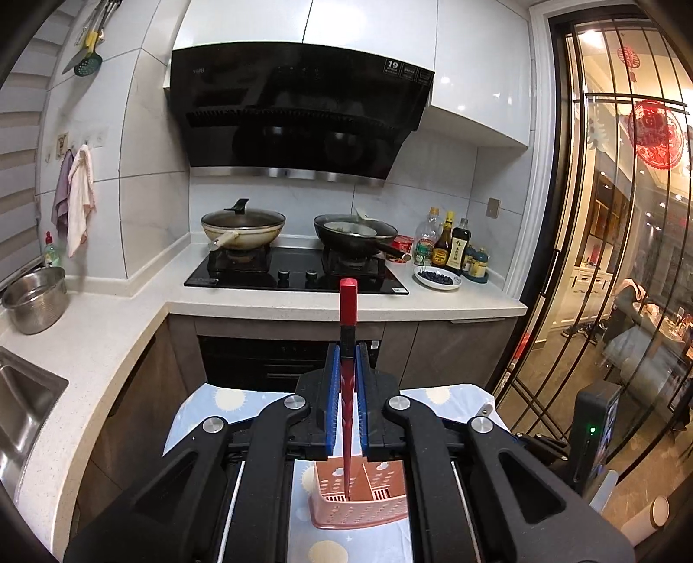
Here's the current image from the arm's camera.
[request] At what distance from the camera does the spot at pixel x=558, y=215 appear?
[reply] 0.826 m.
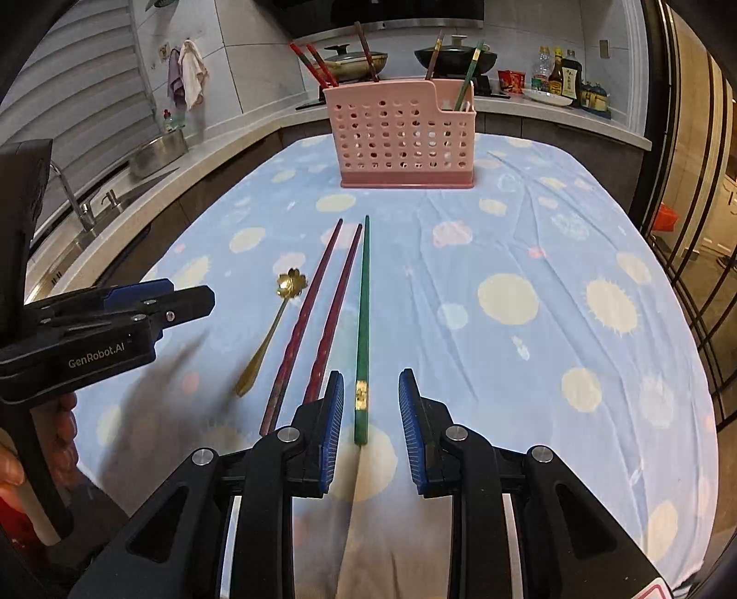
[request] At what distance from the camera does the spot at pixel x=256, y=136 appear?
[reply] 0.698 m.
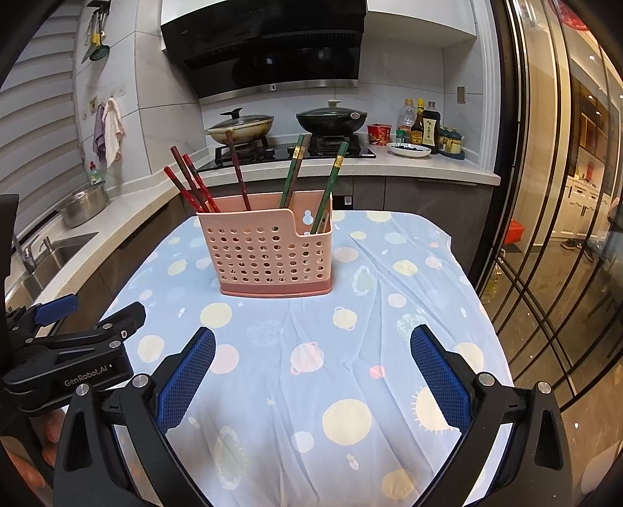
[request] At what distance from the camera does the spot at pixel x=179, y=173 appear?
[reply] 0.943 m.
